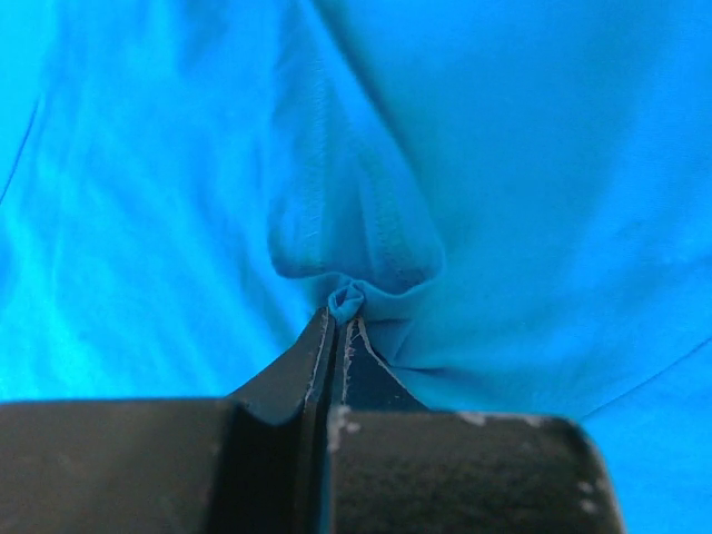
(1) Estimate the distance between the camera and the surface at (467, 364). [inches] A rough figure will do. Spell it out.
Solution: Six inches
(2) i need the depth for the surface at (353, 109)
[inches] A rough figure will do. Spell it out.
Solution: Five inches
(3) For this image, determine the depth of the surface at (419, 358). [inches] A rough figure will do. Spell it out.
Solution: Six inches
